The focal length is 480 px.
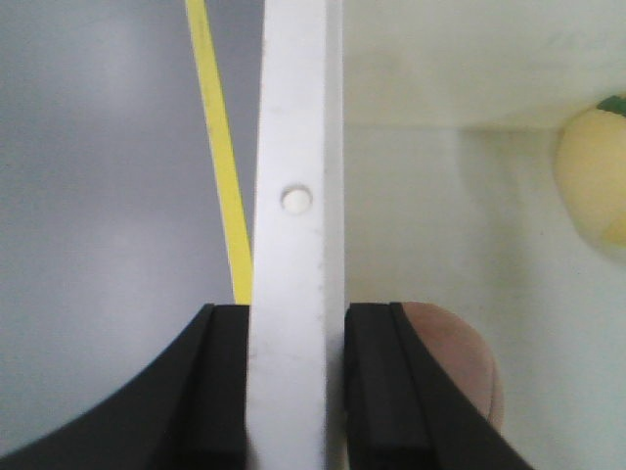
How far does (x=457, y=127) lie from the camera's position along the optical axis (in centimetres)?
34.3

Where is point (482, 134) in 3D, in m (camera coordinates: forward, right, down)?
(0.344, 0.128, -0.056)

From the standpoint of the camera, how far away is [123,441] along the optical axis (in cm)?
6.5

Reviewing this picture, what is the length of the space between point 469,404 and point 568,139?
0.982 ft

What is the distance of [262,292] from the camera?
94mm

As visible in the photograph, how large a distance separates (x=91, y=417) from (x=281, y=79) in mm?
74

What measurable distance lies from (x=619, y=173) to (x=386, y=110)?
0.484ft

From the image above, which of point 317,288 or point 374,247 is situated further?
point 374,247

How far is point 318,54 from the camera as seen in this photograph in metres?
0.110

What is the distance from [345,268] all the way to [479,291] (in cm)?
9.1

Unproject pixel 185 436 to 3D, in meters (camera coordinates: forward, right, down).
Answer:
(0.075, -0.018, 0.034)

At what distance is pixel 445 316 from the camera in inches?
10.12

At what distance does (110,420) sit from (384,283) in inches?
10.26

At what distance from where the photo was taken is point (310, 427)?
8.6 cm

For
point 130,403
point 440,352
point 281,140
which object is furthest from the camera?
point 440,352

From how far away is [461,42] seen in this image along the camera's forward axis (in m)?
0.258

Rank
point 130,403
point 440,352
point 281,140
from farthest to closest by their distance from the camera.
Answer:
point 440,352 > point 281,140 > point 130,403

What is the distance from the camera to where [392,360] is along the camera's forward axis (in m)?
0.091

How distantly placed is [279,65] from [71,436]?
0.081 metres

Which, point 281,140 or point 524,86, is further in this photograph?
point 524,86

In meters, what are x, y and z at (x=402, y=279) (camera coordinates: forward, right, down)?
(0.315, 0.066, 0.043)

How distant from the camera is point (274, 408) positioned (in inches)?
3.32

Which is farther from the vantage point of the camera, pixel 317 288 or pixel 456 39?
pixel 456 39
